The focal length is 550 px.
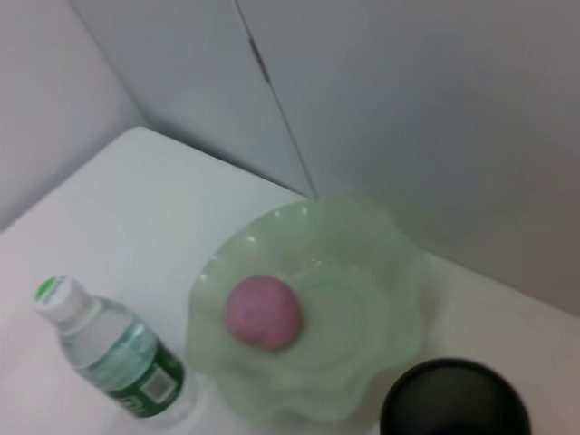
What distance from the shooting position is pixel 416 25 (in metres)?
0.329

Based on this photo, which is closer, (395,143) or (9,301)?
(395,143)

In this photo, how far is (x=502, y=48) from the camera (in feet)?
0.981

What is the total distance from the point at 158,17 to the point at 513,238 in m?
0.413

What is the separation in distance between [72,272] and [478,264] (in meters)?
0.462

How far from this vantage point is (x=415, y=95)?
375mm

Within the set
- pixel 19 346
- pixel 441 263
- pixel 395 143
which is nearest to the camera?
pixel 395 143

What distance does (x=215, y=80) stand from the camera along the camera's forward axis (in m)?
0.586

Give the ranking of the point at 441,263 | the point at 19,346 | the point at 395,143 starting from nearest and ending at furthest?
1. the point at 395,143
2. the point at 441,263
3. the point at 19,346

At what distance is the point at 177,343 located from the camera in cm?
54.1

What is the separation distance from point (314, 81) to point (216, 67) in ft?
0.508

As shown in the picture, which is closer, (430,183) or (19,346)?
(430,183)

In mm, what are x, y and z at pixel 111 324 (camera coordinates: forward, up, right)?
(408, -78, -136)

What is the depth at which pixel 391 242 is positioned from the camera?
1.593 ft

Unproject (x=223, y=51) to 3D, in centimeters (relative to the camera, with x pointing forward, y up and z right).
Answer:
(52.6, 16.0, -6.9)

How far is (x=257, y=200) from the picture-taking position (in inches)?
25.44

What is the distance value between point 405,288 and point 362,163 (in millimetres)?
116

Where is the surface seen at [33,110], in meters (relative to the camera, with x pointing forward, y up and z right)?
(0.754, 0.148, -0.356)

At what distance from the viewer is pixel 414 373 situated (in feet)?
1.110

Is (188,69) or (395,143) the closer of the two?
(395,143)

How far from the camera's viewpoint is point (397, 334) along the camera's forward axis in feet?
1.482

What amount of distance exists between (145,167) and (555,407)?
0.576 meters

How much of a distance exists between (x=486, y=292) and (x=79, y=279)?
0.452m
